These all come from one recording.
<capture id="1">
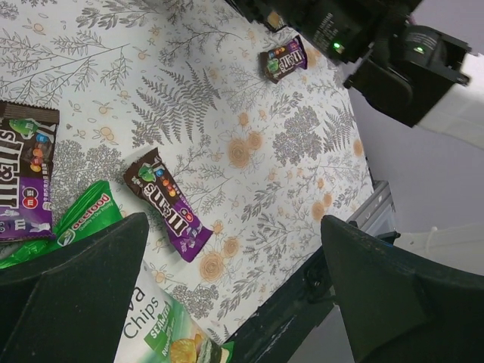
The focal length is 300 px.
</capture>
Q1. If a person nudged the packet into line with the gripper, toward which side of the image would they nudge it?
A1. right

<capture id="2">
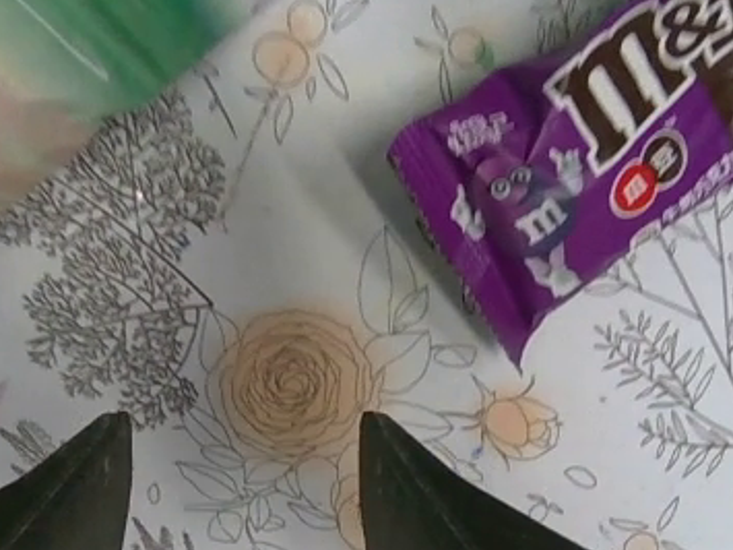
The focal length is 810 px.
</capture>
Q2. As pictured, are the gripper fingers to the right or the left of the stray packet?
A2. left

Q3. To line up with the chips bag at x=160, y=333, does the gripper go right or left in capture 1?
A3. left

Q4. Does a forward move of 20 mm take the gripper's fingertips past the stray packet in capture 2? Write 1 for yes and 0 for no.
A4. 0

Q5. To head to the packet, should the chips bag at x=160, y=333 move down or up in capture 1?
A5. up

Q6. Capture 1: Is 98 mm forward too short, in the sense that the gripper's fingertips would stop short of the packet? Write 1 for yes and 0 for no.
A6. 1

